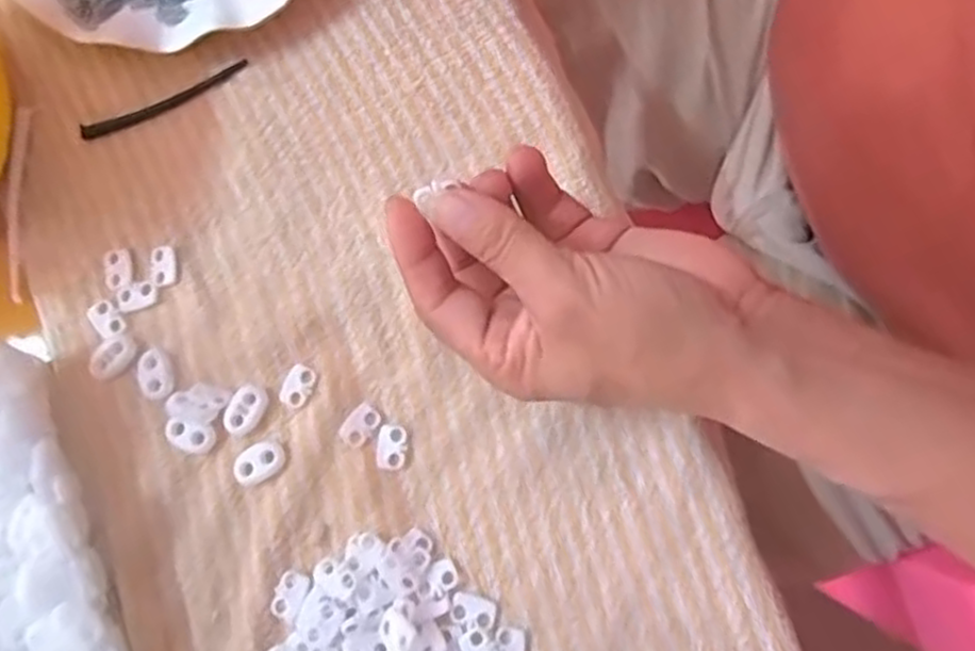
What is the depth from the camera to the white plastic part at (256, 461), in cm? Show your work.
Opposite edges: (233, 464), (285, 464)
Physical size across the view: about 2.2 cm
Size in pixels = 285 - 233 = 52 px
Focal length: about 780 px
Depth = focal length * physical size / size in pixels = 780 * 2.2 / 52 = 33.0 cm
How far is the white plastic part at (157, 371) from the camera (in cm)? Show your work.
Opposite edges: (155, 347), (155, 402)
Physical size across the view: about 2.4 cm
Size in pixels = 402 - 347 = 55 px
Depth = focal length * physical size / size in pixels = 780 * 2.4 / 55 = 34.0 cm
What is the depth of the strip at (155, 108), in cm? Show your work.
Opposite edges: (80, 135), (247, 67)
Physical size across the view: about 8.8 cm
Size in pixels = sqrt((247 - 80)^2 + (135 - 67)^2) = 180 px
Depth = focal length * physical size / size in pixels = 780 * 8.8 / 180 = 38.1 cm
